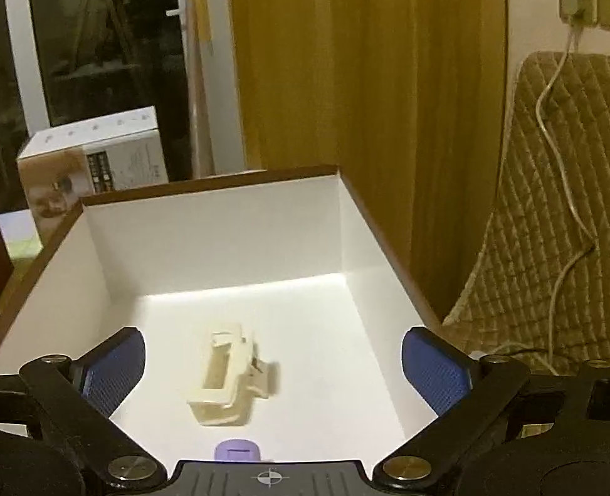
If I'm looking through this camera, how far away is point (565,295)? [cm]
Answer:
About 63.2 cm.
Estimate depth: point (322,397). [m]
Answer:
About 0.338 m.
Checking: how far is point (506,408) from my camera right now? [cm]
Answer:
About 7.3 cm.
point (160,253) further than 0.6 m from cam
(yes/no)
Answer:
No.
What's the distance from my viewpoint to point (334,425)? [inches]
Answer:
About 12.4 in.
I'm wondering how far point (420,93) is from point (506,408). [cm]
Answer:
About 77.0 cm.
